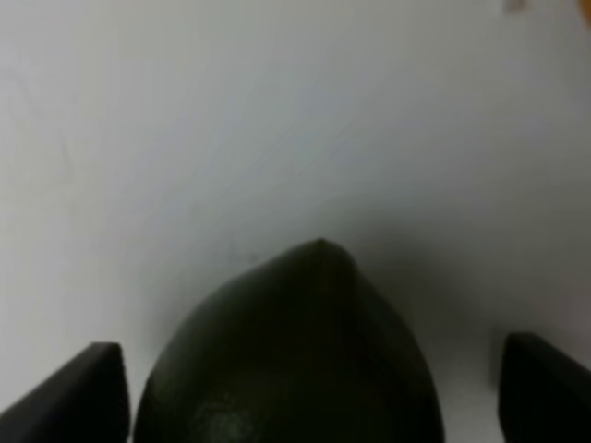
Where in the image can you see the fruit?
(295, 351)

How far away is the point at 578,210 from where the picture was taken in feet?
0.416

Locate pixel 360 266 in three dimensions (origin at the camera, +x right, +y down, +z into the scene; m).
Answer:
(0.016, 0.010, 0.134)

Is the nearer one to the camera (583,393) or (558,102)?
(583,393)

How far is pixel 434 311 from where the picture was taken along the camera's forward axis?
0.135m

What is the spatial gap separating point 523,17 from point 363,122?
0.039 metres

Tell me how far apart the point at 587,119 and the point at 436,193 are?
1.39 inches

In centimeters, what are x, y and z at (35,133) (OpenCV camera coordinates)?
(-6.0, -2.2, 13.0)

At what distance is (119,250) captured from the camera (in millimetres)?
136

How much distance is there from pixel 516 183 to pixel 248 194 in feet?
0.200

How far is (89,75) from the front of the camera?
0.414 ft

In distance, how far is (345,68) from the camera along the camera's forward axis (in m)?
0.122

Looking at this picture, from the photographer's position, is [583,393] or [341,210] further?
[341,210]

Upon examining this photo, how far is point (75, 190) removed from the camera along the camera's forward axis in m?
0.133

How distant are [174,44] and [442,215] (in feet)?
0.235

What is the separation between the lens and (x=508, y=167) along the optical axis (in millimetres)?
125

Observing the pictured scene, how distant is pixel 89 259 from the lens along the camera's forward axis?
0.138 m

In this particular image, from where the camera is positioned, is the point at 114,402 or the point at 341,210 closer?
the point at 114,402
